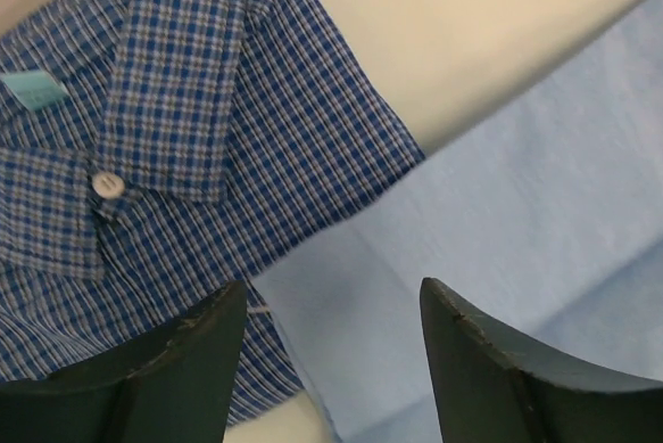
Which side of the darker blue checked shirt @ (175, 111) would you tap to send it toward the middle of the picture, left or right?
Left

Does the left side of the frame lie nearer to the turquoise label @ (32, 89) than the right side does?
Yes

